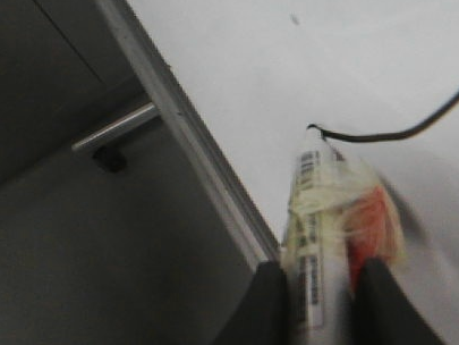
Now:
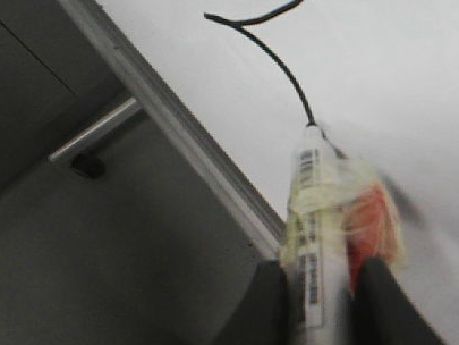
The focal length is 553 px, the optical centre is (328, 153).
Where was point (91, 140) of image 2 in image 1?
[115, 133]
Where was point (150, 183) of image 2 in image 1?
[168, 184]
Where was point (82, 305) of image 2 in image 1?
[85, 301]
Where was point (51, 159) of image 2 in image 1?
[74, 148]
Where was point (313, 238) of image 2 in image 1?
moved
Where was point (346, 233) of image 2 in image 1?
moved
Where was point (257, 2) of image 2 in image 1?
[352, 123]
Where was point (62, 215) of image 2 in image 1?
[78, 205]
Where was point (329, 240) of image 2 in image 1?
moved
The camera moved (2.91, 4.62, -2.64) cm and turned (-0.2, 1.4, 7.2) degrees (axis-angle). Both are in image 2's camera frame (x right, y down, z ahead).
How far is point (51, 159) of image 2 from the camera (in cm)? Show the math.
In image 1: (74, 148)
Lens distortion: small
With the camera's turn undone = (74, 148) rotated by (0.2, -1.4, -7.2) degrees = (59, 179)
Disparity in y = 179 - 159 = 20 px
Pixels from centre = 179 - 153 = 26 px
Depth = (focal length · move down - pixels from centre · move ahead) / disparity = (553 · 4.62 - 26 · (-2.64)) / 20 = (2554.86 - (-68.64)) / 20 = 2623.5 / 20 = 131.2 cm
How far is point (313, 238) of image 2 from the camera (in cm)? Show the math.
In image 1: it moved, so can't triangulate
Depth ≈ 11.7 cm
